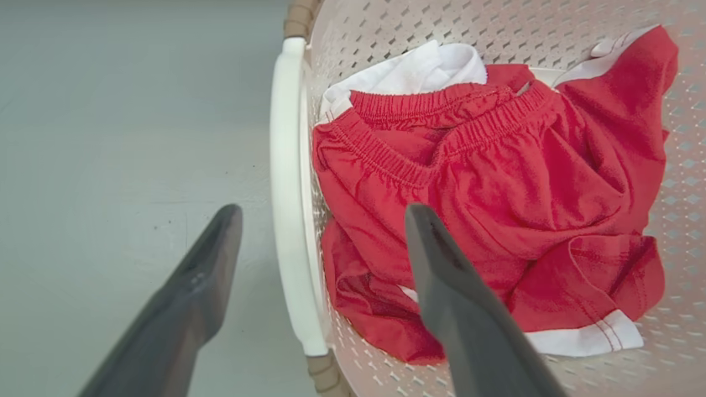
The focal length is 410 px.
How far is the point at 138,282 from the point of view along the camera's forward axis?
0.868ft

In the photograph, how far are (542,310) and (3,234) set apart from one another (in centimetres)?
34.8

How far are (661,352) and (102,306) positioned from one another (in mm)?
345

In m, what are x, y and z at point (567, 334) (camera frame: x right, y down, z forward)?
(0.127, 0.081, 0.250)

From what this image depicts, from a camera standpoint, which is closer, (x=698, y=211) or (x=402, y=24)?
(x=402, y=24)

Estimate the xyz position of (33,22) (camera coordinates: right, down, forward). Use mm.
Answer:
(-216, -120, 257)

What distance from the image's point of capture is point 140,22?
0.272 m

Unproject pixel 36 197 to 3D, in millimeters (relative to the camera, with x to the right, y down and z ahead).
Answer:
(-209, -1, 253)

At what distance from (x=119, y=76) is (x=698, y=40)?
370mm

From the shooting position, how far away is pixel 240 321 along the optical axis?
277mm

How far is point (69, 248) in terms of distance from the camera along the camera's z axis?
25.6 centimetres

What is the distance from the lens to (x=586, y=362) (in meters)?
0.241

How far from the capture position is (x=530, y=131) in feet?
0.802

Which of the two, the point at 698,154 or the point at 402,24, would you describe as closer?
the point at 402,24

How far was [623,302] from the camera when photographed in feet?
0.854

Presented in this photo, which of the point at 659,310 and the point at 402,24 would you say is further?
the point at 659,310

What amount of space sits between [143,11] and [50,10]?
0.203 feet

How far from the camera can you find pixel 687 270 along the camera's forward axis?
0.286 m

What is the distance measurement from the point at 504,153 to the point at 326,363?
0.167 metres

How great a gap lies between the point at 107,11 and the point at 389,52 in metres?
0.195

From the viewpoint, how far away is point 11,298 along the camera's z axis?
0.247 m
